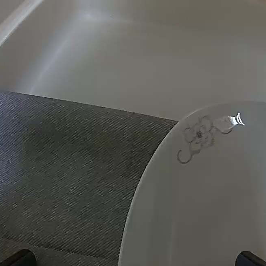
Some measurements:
[request] How far back from the lens is pixel [63, 249]?
[reply] It's 15.2 cm away.
[request] What's the distance to pixel [127, 205] from the camera position?
[reply] Around 16.6 cm.
[request] what is distance of pixel [228, 31] to the camera
[reply] Approximately 26.3 cm.
[request] Depth of the white counter at [167, 44] minus depth of pixel [12, 151]?
[reply] Something like 8.3 cm.
[request] dist the white counter at [167, 44] to the grey mat at [49, 170]?
[reply] Straight line: 15.5 cm.
[request] I want to know how far the grey mat at [49, 170] is from the camera.
[reply] It's about 17.5 cm away.
[request] Which one is farther, camera-wise: pixel [60, 262] or pixel [133, 66]?
[reply] Pixel [133, 66] is further away.
[request] Is pixel [35, 244] at less than 40 cm from the camera? True or false?
[reply] True
